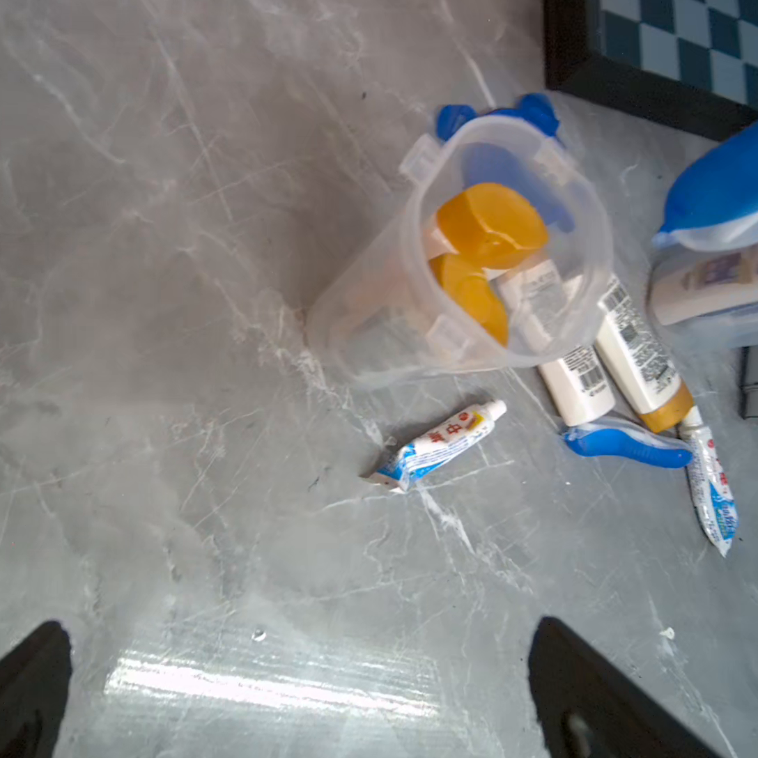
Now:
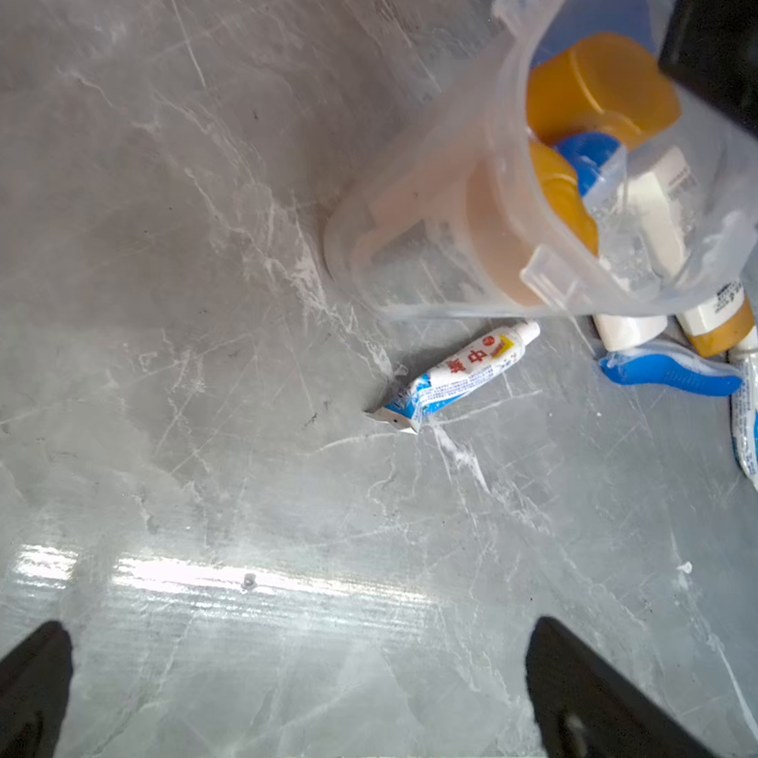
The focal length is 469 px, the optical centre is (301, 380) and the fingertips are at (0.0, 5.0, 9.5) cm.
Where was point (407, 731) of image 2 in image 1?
out of view
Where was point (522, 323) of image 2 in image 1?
[490, 401]
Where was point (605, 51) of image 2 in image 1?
[489, 193]
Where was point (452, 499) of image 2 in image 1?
[441, 559]
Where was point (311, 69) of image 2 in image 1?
[312, 207]
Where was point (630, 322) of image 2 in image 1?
[583, 400]
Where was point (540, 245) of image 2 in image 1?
[440, 316]
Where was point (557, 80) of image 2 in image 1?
[458, 212]
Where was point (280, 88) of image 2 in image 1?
[288, 222]
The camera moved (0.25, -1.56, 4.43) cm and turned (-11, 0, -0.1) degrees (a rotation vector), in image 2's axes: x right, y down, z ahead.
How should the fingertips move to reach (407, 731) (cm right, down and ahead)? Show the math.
Same point in image 1: out of view, so can't triangulate
Depth by eye ≈ 25.9 cm
Right of the camera ≈ 5.9 cm
Down from the camera ≈ 18.2 cm
From the fingertips = (right, down, depth) − fingertips = (5.9, 18.2, 25.9) − (0.0, 5.0, 9.5) = (5.9, 13.2, 16.4) cm
Between the fingers? no
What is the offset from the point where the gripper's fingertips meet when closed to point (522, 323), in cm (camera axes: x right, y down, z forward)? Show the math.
Same point in image 1: (490, 401)
Lens distortion: small
Without the rotation = (490, 401) rotated by (11, 0, 0.1) degrees = (492, 311)
Parallax in x = 492 − 522 = -30 px
Pixels from centre = 492 − 301 = 191 px
Depth = (focal length × move right − pixels from centre × move ahead) ÷ parallax = (469 × 0.25 − 191 × 4.43) ÷ (-30) = (117.25 − 846.13) ÷ (-30) = -728.88 ÷ (-30) = 24.3 cm
Right of the camera ≈ 11.5 cm
Down from the camera ≈ -2.8 cm
From the fingertips = (right, down, depth) − fingertips = (11.5, -2.8, 24.3) − (0.0, 5.0, 9.5) = (11.5, -7.8, 14.8) cm
Between the fingers? no
